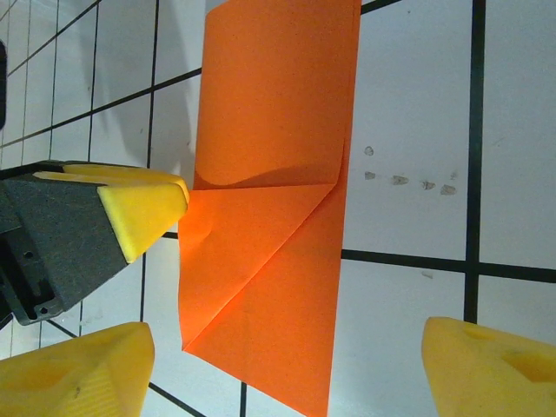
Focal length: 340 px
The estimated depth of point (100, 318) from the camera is 27.6 centimetres.
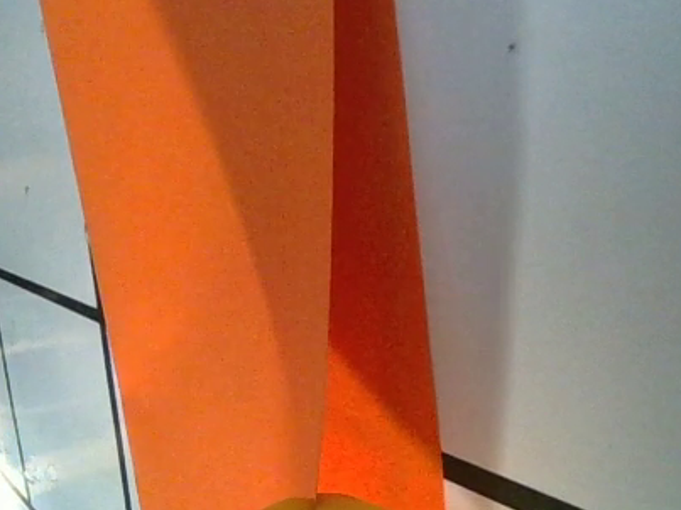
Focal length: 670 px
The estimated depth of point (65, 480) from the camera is 21.8 centimetres.
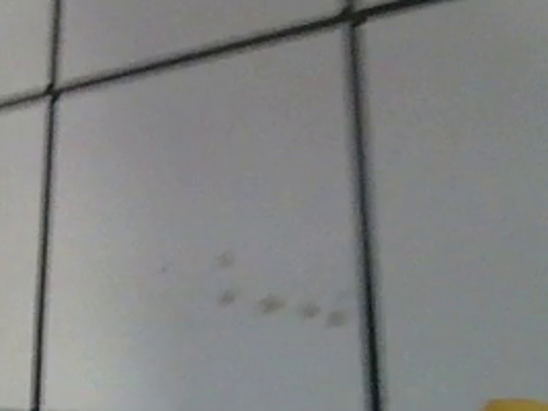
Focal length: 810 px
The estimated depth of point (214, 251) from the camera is 21.3 centimetres.
